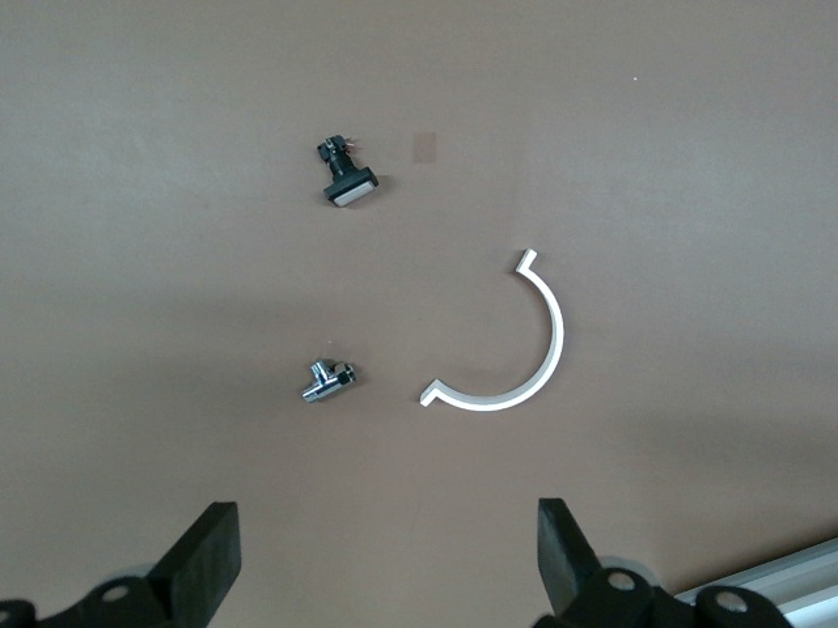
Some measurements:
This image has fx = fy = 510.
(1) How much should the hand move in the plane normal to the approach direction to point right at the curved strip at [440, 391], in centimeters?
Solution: Move the gripper 2.8 centimeters right and 4.5 centimeters down.
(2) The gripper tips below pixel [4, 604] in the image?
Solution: No.
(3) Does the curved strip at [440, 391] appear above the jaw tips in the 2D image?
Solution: Yes.
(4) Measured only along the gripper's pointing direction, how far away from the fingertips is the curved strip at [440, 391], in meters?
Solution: Looks like 0.362 meters.
